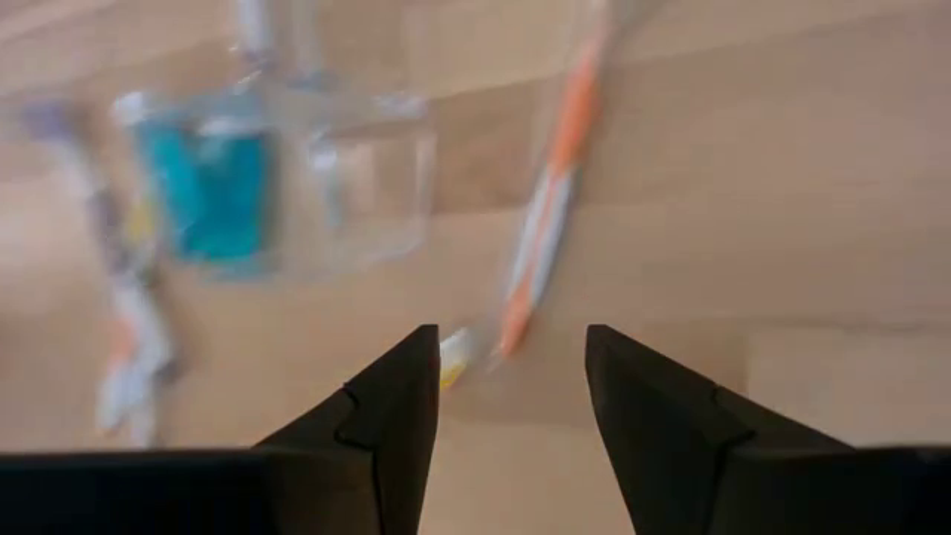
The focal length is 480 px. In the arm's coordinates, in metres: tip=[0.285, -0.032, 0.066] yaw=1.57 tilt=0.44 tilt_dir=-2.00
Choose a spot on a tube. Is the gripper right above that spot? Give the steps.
Tube: at (553, 187)
Going straight down, the gripper lands at: (585, 277)
Gap right in the image ≈ -0.013 m
Gap up in the image ≈ 0.033 m
Image right, in the arm's axes = (cos(yaw), sin(yaw)) = (cos(1.57), sin(1.57)) = (0.001, 1.000)
Image up, in the arm's axes = (-sin(yaw), cos(yaw)) = (-1.000, 0.001)
Move = gap right × image right + gap up × image up = -0.013 × (0.001, 1.000) + 0.033 × (-1.000, 0.001) = (-0.033, -0.013) m
Target = tip + move = (0.285, -0.032) + (-0.033, -0.013) = (0.252, -0.045) m
Length of the move = √((-0.033)² + (-0.013)²) = 0.035 m
Lined up (within 0.02 m)? 0.035 ≥ 0.02, so no
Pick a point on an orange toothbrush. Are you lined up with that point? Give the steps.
Orange toothbrush: at (543, 223)
Going straight down, the gripper lands at: (585, 277)
Gap right in the image ≈ -0.017 m
Gap up in the image ≈ 0.020 m
Image right, in the arm's axes = (cos(yaw), sin(yaw)) = (cos(1.57), sin(1.57)) = (0.001, 1.000)
Image up, in the arm's axes = (-sin(yaw), cos(yaw)) = (-1.000, 0.001)
Move = gap right × image right + gap up × image up = -0.017 × (0.001, 1.000) + 0.020 × (-1.000, 0.001) = (-0.020, -0.017) m
Target = tip + move = (0.285, -0.032) + (-0.020, -0.017) = (0.265, -0.049) m
Length of the move = √((-0.020)² + (-0.017)²) = 0.026 m
Lined up (within 0.02 m)? 0.026 ≥ 0.02, so no
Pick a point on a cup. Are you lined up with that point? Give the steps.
Cup: at (349, 177)
Going straight down, the gripper lands at: (585, 277)
Gap right in the image ≈ -0.104 m
Gap up in the image ≈ 0.037 m
Image right, in the arm's axes = (cos(yaw), sin(yaw)) = (cos(1.57), sin(1.57)) = (0.001, 1.000)
Image up, in the arm's axes = (-sin(yaw), cos(yaw)) = (-1.000, 0.001)
Move = gap right × image right + gap up × image up = -0.104 × (0.001, 1.000) + 0.037 × (-1.000, 0.001) = (-0.037, -0.104) m
Target = tip + move = (0.285, -0.032) + (-0.037, -0.104) = (0.248, -0.136) m
Length of the move = √((-0.037)² + (-0.104)²) = 0.110 m
Lined up (within 0.02 m)? 0.110 ≥ 0.02, so no
